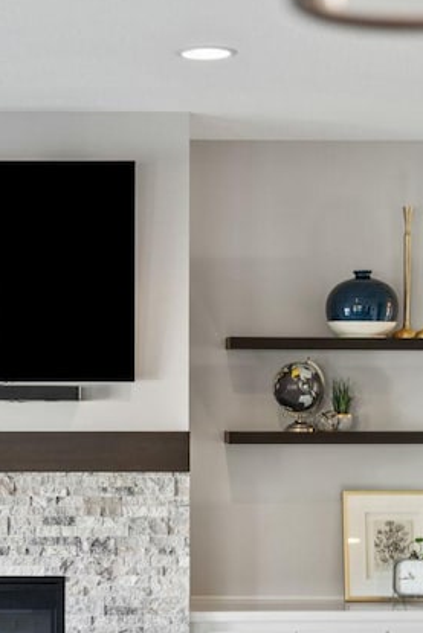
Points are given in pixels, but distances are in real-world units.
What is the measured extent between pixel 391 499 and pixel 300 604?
0.56 meters

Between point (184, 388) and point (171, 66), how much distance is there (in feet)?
4.14

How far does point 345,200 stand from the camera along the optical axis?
250 inches

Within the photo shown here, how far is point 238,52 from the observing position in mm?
4875

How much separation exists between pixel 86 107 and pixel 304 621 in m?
2.02

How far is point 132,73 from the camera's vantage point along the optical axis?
17.0 feet

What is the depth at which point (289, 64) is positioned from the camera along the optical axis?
5.03m

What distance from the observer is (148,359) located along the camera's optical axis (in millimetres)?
5777

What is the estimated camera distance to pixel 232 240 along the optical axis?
6.31 m

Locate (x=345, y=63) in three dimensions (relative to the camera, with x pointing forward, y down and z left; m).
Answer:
(5.01, -0.78, -0.41)

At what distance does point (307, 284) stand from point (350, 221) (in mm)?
299

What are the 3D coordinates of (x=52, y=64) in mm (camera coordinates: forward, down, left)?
(5017, -786, 499)

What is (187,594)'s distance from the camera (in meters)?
5.63

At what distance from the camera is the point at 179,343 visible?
19.0 feet

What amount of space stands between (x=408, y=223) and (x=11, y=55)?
6.69 feet

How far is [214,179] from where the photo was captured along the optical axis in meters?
6.32

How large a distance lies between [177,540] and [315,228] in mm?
1430

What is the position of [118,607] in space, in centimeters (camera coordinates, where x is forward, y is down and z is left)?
(564, 105, 33)
